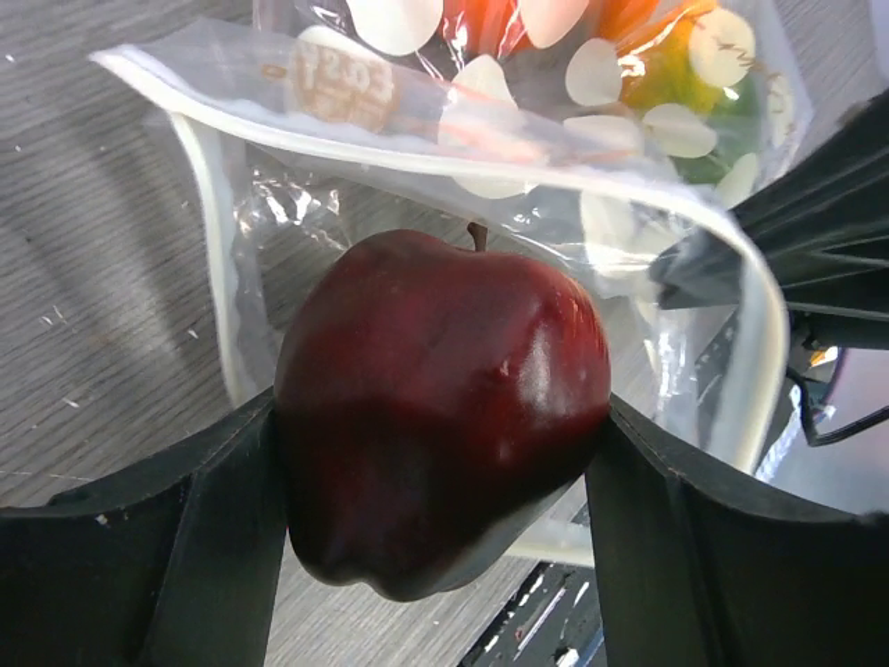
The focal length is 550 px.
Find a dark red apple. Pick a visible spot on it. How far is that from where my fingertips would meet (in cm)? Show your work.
Where the fingertips would meet: at (436, 398), depth ≈ 14.9 cm
Dark red apple: at (438, 403), depth ≈ 9.8 cm
Forward = object depth - fingertip depth = 9.8 - 14.9 = -5.1 cm
Right of the fingertips ≈ 0.1 cm
Down from the fingertips ≈ -0.5 cm
Distance = √(forward² + right² + down²) = √((-5.1)² + 0.1² + (-0.5)²) = 5.1 cm
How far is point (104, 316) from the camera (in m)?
0.144
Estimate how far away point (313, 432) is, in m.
0.107
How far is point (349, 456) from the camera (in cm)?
10.4
